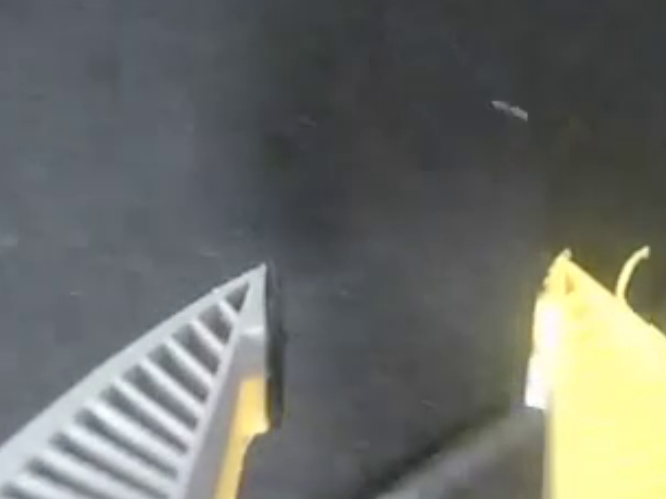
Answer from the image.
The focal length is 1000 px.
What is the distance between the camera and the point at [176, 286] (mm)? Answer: 136
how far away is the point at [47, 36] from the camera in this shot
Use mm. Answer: 122
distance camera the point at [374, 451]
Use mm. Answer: 145
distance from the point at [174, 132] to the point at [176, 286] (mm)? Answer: 21
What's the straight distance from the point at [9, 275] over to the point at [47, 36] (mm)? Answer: 33
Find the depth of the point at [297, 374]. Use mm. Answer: 140
